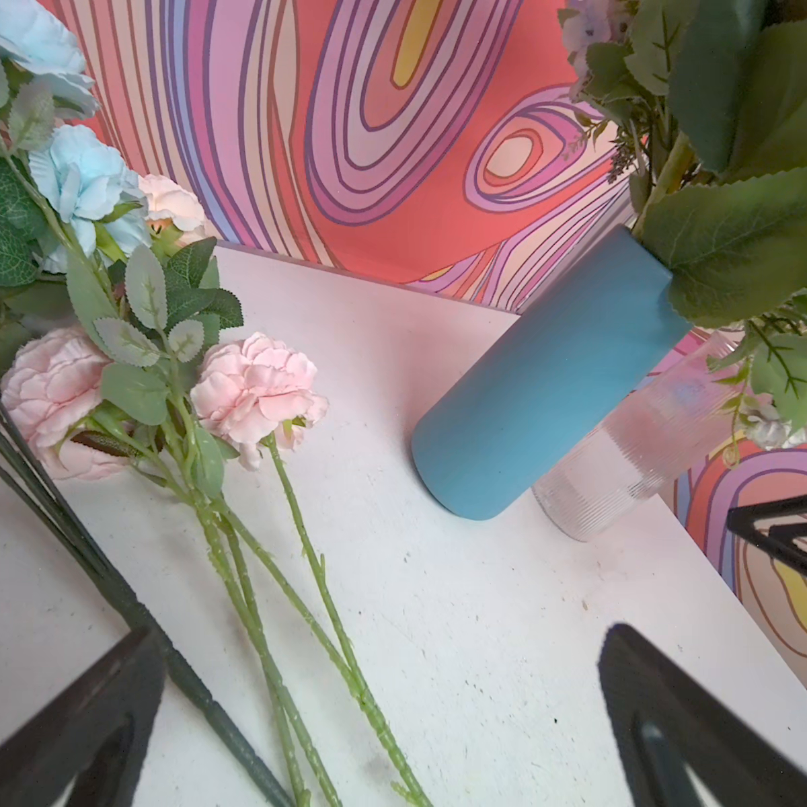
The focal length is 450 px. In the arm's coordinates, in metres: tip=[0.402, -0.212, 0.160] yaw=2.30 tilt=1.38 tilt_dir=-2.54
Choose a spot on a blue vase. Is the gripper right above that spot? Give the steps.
Blue vase: pixel (594, 334)
Where the gripper would land: (174, 804)
Gap right in the picture: about 0.135 m
Gap up in the picture: about 0.187 m
Picture right, in the arm's axes = (cos(yaw), sin(yaw)) = (cos(2.30), sin(2.30)) = (-0.666, 0.746)
Picture up, in the arm's axes = (-sin(yaw), cos(yaw)) = (-0.746, -0.666)
Move = gap right * picture right + gap up * picture up = 0.135 * (-0.666, 0.746) + 0.187 * (-0.746, -0.666) = (-0.229, -0.024) m
Goal = tip + move = (0.402, -0.212) + (-0.229, -0.024) = (0.173, -0.236) m
Length of the move = sqrt((-0.229)^2 + (-0.024)^2) = 0.230 m
Lined up (within 0.02 m)? 0.230 >= 0.02, so no
